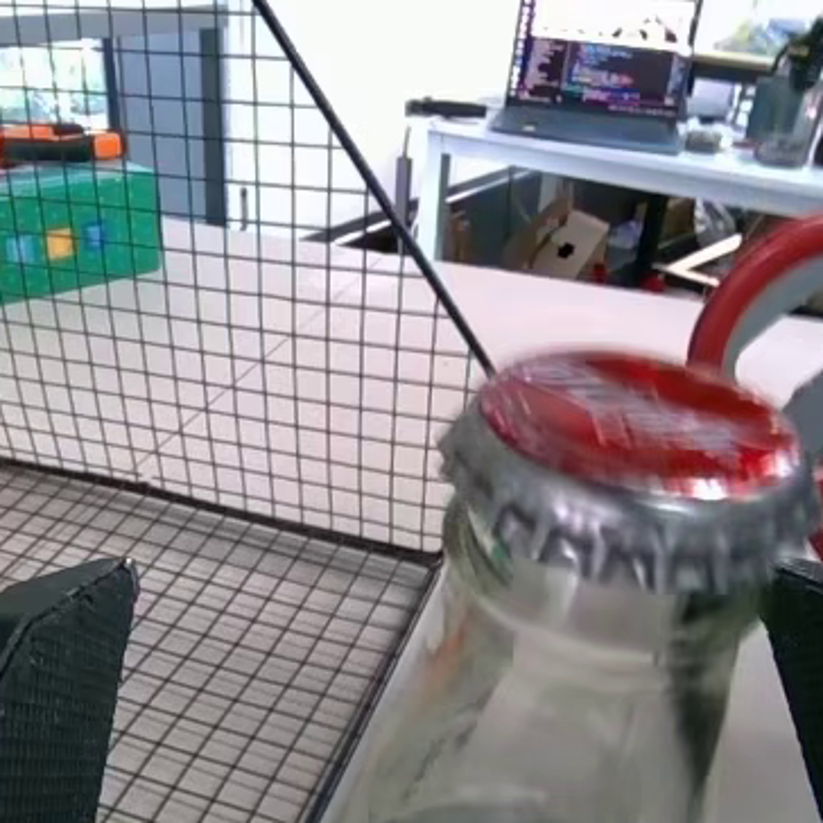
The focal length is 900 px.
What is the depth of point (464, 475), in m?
0.09
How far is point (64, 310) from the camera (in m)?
0.57
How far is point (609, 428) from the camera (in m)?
0.09
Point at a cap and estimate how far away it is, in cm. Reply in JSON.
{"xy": [611, 466], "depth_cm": 8.1}
